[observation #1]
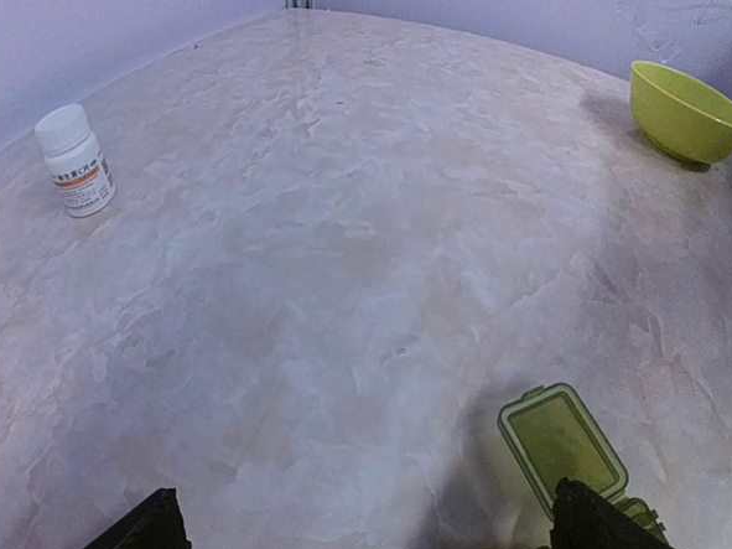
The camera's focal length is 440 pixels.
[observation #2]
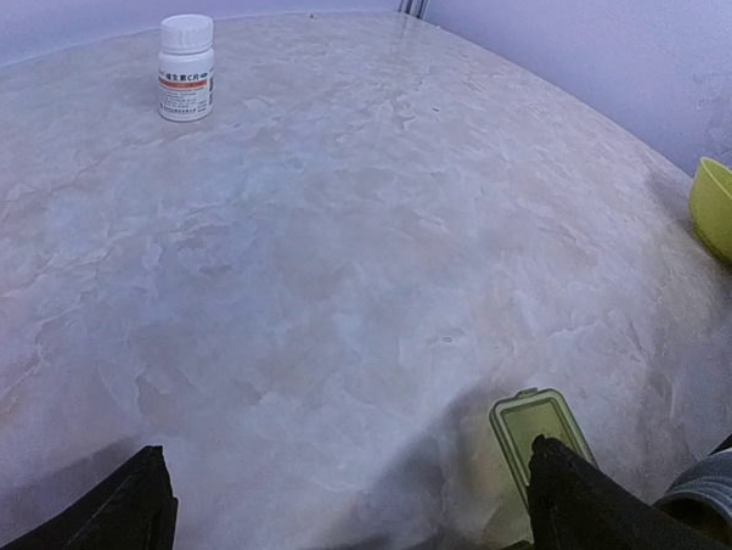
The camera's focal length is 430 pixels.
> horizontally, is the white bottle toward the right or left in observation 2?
left
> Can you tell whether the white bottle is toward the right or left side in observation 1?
left
